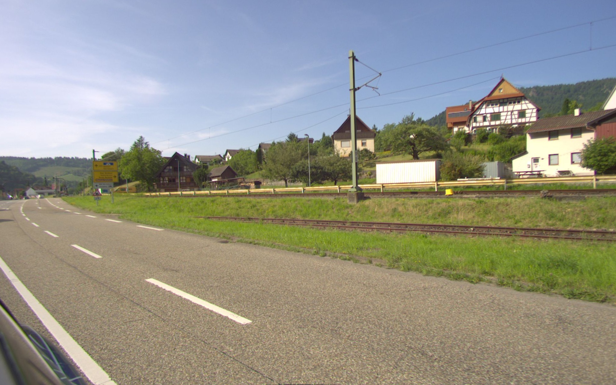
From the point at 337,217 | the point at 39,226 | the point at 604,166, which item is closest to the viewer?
the point at 337,217

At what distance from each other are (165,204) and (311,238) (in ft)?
69.3

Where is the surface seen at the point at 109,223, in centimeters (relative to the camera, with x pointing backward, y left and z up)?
(-1788, 1083, -176)

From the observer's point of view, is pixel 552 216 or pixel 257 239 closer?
pixel 257 239

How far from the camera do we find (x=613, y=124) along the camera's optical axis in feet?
94.5

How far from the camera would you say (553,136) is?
35788 millimetres

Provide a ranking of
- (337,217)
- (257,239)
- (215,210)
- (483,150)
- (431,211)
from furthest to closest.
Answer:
(483,150), (215,210), (337,217), (431,211), (257,239)

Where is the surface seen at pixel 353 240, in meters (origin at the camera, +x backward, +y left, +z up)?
(-8.94, -1.40, -1.32)

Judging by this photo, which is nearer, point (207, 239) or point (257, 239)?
point (257, 239)

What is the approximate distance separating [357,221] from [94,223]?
15.4 meters

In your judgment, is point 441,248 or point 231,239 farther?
point 231,239

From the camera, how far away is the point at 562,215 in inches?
415

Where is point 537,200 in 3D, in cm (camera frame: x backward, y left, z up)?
(-1170, -856, -31)

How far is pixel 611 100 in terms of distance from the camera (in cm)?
4390

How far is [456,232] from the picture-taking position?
9849 mm

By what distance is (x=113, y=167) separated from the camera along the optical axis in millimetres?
34805

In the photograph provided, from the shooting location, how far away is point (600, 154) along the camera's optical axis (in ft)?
91.4

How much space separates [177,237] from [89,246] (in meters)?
2.69

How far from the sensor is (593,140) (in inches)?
1127

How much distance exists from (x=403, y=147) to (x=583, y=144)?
19.9 m

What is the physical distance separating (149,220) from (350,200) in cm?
1093

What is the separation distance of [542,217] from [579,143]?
31961 millimetres

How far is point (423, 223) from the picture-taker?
12597mm
